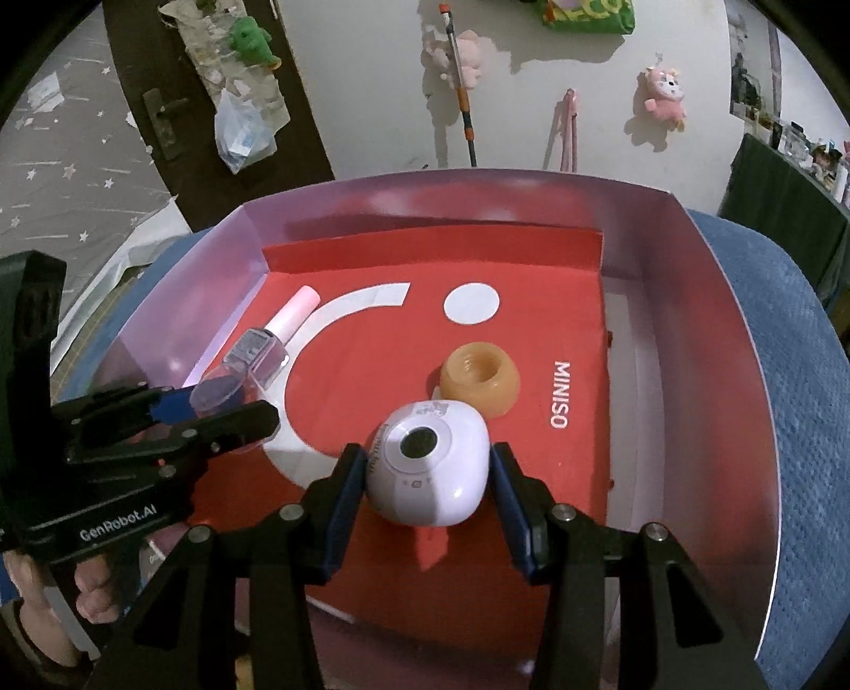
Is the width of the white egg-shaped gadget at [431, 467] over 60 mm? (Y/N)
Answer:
N
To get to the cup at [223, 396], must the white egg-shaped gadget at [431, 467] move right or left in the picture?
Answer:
left
